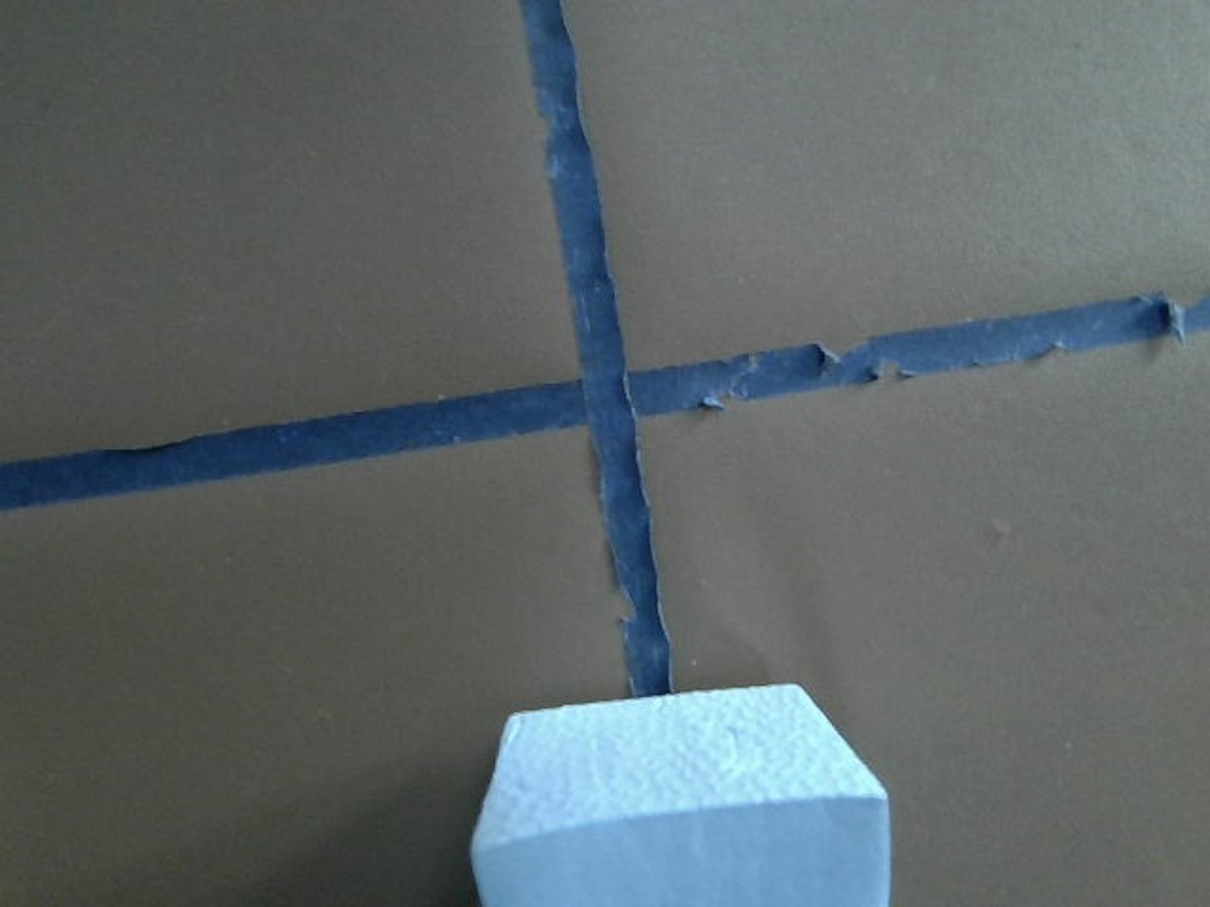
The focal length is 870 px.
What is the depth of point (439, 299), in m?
0.186
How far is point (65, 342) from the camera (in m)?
0.182
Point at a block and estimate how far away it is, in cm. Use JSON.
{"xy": [728, 798], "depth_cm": 12.5}
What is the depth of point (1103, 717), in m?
0.191
